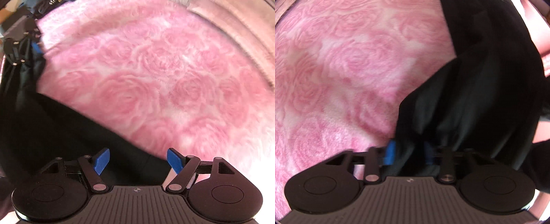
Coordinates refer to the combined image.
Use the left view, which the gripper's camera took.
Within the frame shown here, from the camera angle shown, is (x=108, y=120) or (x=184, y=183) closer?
(x=184, y=183)

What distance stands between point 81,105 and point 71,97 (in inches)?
1.23

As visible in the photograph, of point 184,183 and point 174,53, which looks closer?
point 184,183

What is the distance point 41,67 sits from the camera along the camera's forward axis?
0.255 meters

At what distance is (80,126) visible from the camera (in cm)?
21.2

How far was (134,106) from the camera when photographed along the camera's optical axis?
0.229m

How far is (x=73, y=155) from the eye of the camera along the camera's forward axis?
17.7 centimetres

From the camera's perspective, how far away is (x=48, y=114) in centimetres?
21.6

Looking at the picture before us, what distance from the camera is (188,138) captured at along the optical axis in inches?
8.30

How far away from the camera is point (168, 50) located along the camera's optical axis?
0.275 meters

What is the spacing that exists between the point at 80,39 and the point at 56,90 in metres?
0.171

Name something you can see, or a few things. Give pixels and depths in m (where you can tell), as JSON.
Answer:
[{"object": "paler pink band", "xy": [240, 34]}, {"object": "garment", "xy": [51, 129]}, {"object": "pink blanket", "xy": [172, 77], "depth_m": 0.250}]

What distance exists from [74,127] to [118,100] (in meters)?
0.094

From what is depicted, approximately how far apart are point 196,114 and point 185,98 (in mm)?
36

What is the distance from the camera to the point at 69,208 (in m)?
0.040

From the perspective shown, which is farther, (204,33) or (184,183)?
(204,33)

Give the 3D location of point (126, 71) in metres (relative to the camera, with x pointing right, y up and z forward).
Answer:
(-0.013, 0.102, 0.253)

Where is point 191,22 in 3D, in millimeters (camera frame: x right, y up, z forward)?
(213, 358, 330)
